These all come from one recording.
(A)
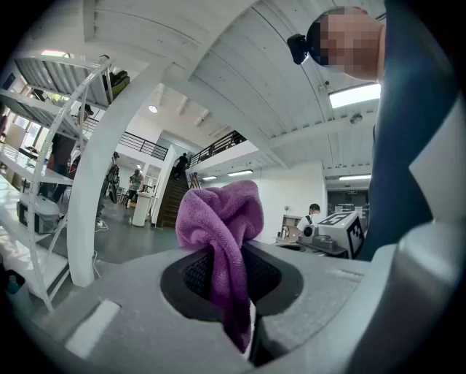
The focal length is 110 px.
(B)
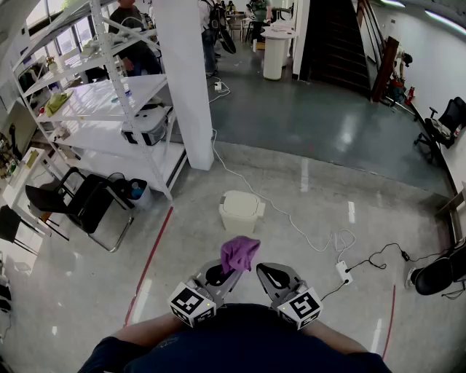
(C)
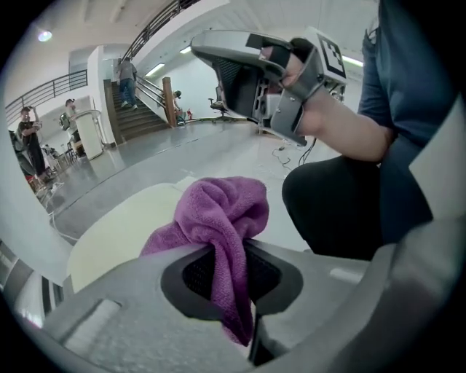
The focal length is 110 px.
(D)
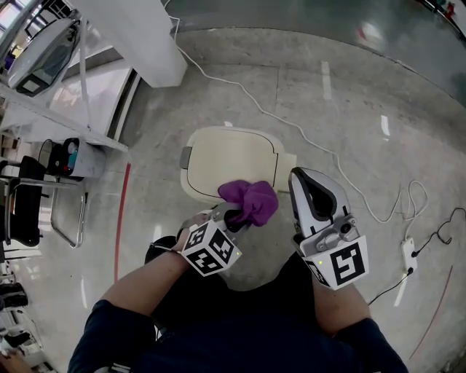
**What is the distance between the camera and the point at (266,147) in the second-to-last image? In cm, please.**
Approximately 166cm.

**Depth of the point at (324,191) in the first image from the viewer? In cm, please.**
Approximately 246cm.

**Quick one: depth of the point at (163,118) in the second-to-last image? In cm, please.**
Approximately 252cm.

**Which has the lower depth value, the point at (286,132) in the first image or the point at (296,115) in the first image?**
The point at (296,115) in the first image.

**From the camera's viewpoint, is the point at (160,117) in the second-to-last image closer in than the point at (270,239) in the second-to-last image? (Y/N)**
N.

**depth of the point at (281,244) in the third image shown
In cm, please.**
Approximately 45cm.

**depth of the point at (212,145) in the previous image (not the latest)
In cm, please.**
Approximately 129cm.

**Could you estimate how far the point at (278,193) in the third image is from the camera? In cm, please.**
Approximately 76cm.

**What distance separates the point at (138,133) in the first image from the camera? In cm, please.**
Approximately 479cm.

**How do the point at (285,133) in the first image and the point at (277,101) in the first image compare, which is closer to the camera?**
The point at (277,101) in the first image.

